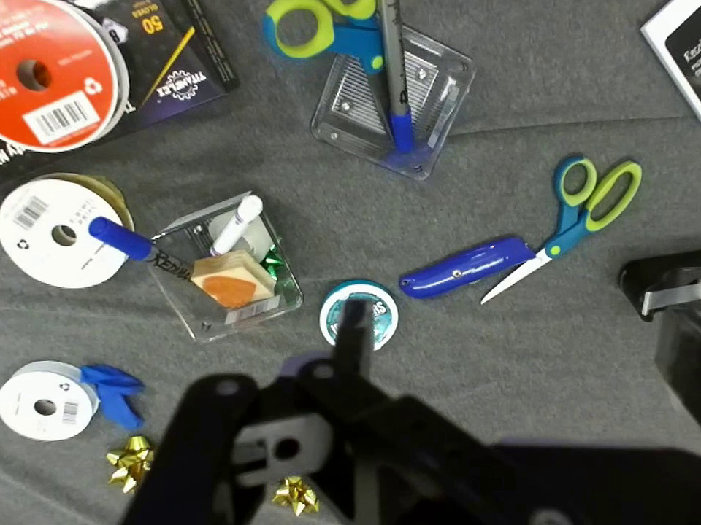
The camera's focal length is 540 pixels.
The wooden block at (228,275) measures 5.5cm across.
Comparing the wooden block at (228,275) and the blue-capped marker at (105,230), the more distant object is the wooden block.
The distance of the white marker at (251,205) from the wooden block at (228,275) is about 8.0cm.
